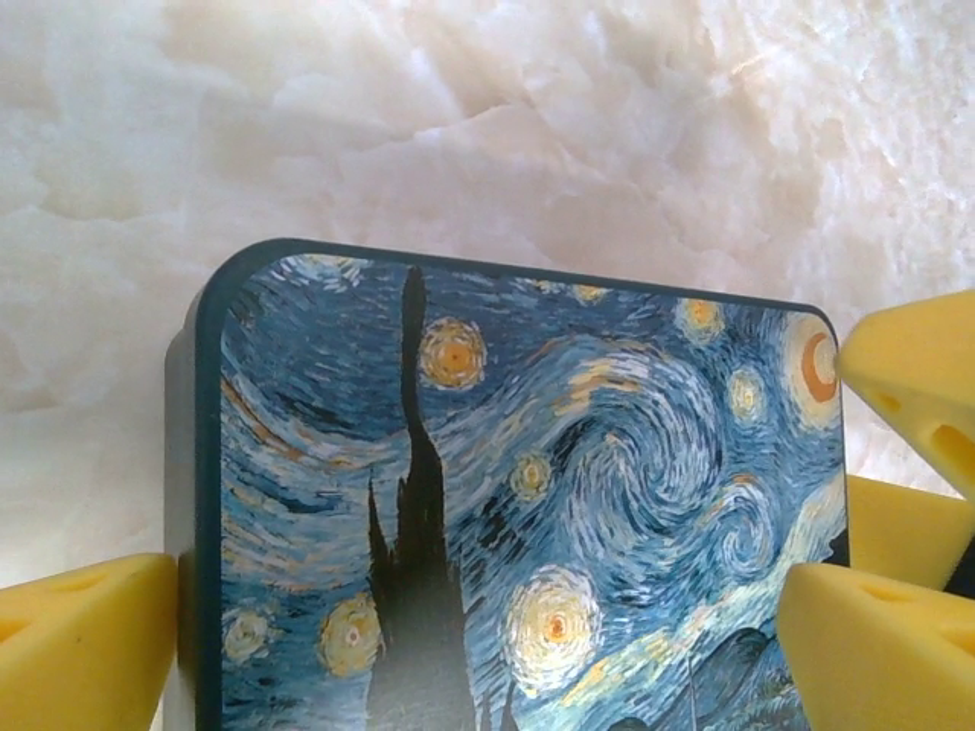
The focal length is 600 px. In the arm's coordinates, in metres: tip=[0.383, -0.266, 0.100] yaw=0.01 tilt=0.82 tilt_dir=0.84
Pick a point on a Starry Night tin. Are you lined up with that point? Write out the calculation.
Starry Night tin: pixel (479, 495)
Spot straight below the gripper: (453, 578)
Gap right in the image ≈ 0.005 m
Gap up in the image ≈ 0.013 m
Image right, in the arm's axes = (cos(yaw), sin(yaw)) = (cos(0.01), sin(0.01)) = (1.000, 0.010)
Image up, in the arm's axes = (-sin(yaw), cos(yaw)) = (-0.010, 1.000)
Move = gap right × image right + gap up × image up = 0.005 × (1.000, 0.010) + 0.013 × (-0.010, 1.000) = (0.005, 0.013) m
Target = tip + move = (0.383, -0.266) + (0.005, 0.013) = (0.388, -0.253) m
Length of the move = √(0.005² + 0.013²) = 0.014 m
Lined up (within 0.02 m)? 0.014 < 0.02, so yes
